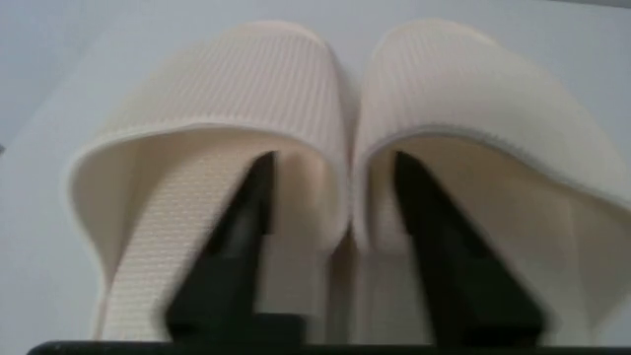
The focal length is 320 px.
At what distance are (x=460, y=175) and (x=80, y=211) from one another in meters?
0.140

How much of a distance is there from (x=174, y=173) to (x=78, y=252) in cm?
5.5

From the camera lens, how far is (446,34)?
156mm

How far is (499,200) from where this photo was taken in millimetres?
124

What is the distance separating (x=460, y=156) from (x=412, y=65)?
0.138ft

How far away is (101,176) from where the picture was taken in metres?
0.114

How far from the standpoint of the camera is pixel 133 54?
0.660 ft

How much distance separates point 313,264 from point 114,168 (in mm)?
83

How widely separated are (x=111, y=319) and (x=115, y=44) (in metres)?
0.173

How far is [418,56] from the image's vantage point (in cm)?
13.7

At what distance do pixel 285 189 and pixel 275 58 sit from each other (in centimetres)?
5.8

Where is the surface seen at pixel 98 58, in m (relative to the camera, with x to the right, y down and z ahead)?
(-0.134, -0.072, 0.200)

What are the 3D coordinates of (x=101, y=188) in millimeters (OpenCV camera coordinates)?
(-77, 5, 116)

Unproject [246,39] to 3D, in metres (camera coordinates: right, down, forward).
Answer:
(-0.033, -0.066, 0.157)

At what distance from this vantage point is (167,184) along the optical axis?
13.3cm

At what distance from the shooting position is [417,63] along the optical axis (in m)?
0.133

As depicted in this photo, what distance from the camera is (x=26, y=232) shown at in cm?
14.3

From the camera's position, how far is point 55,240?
141 millimetres
